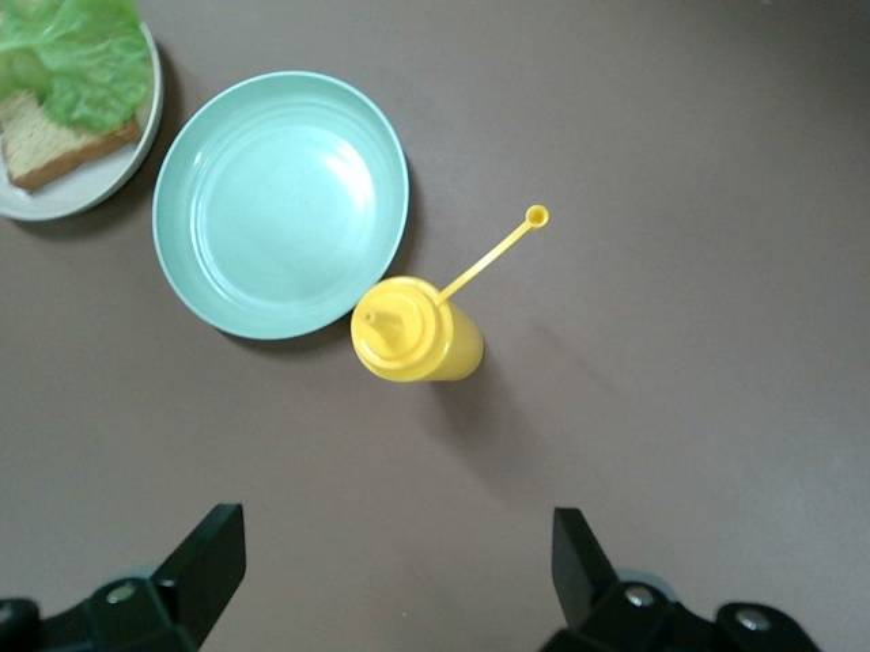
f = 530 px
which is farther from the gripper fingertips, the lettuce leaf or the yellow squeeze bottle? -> The lettuce leaf
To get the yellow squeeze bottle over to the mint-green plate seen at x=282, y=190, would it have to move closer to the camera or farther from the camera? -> Farther
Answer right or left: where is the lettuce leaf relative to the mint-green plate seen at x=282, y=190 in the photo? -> Left
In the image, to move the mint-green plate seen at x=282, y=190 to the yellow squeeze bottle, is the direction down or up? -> Down
